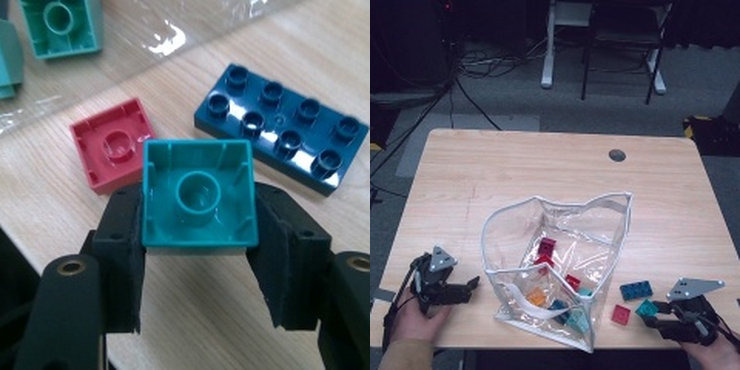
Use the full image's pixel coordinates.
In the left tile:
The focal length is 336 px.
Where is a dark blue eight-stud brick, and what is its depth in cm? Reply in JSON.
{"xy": [283, 127], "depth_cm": 13.4}
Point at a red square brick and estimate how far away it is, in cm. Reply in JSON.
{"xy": [113, 144], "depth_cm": 14.0}
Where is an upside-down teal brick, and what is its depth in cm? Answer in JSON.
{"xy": [198, 193], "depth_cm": 9.7}
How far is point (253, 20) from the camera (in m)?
0.17
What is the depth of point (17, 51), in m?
0.17
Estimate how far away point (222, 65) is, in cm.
15.9
